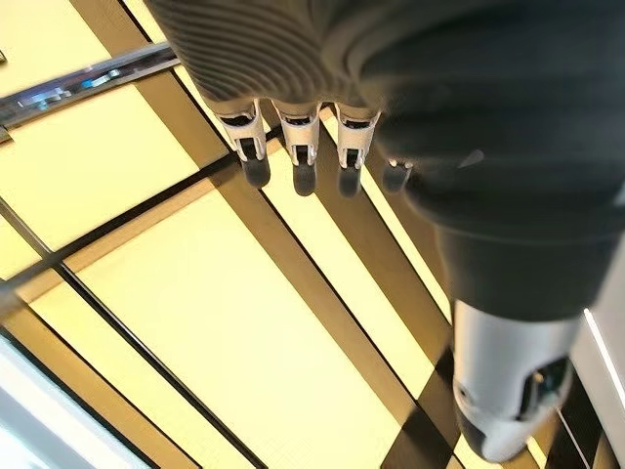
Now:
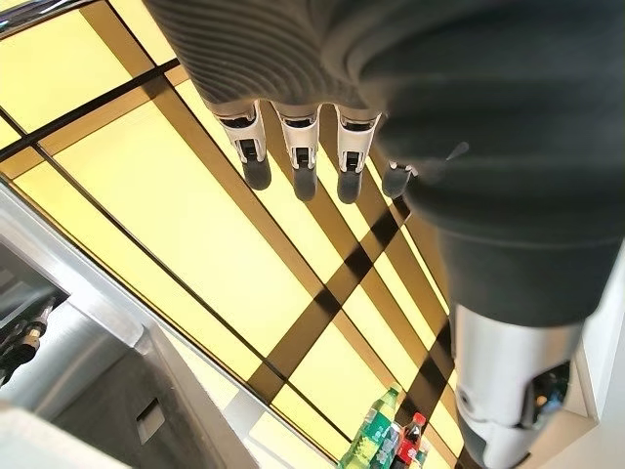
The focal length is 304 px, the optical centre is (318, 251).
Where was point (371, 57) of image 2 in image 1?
on the gripper
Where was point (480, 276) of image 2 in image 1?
on the gripper
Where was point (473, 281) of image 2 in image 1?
on the gripper
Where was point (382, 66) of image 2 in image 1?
on the gripper
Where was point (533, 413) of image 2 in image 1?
on the gripper
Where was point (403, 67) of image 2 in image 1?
on the gripper
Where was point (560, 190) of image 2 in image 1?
on the gripper
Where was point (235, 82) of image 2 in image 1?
on the gripper
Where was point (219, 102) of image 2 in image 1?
on the gripper
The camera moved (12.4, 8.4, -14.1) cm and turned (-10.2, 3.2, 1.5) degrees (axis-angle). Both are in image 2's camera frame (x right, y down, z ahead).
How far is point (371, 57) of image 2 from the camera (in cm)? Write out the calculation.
In image 1: it moves with the camera, so can't triangulate
Estimated depth: about 6.2 cm
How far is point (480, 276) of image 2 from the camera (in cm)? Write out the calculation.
In image 1: it moves with the camera, so can't triangulate
Estimated depth: about 6.8 cm
